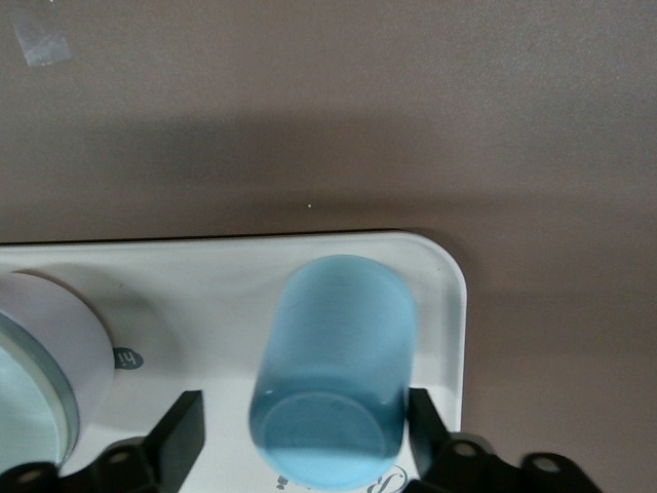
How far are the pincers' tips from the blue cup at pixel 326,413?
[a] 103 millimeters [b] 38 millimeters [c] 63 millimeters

b

